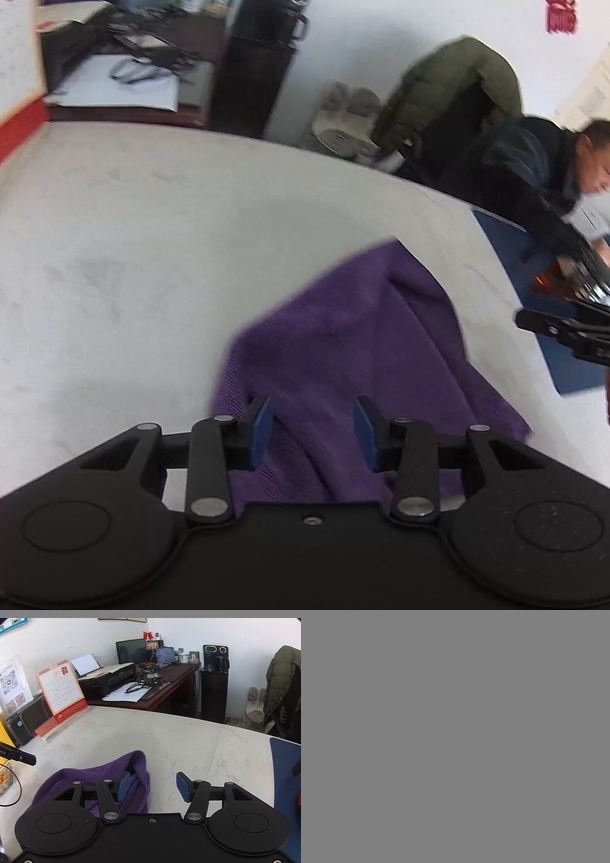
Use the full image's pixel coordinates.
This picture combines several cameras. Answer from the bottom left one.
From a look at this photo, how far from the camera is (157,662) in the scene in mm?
1417

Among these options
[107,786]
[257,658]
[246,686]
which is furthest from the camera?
[246,686]

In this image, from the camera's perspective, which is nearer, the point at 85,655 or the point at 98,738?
the point at 98,738

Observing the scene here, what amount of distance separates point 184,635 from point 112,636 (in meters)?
0.86

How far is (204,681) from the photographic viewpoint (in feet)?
4.27

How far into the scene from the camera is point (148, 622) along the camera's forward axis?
1363mm

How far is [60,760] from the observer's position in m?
0.36

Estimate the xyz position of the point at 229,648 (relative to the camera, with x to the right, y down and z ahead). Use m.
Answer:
(0.875, -1.075, 1.156)

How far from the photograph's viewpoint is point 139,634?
4.335 ft

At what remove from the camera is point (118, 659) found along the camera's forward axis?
1130 millimetres

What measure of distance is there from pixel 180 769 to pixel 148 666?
47.86 inches

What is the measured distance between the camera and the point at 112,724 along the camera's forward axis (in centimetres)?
45.7

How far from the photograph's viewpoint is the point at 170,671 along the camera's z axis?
103.5cm

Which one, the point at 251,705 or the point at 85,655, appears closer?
the point at 85,655

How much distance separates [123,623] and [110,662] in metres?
0.52

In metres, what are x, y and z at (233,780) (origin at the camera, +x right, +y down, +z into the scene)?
(0.155, 0.072, 0.231)

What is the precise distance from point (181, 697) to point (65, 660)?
1195mm
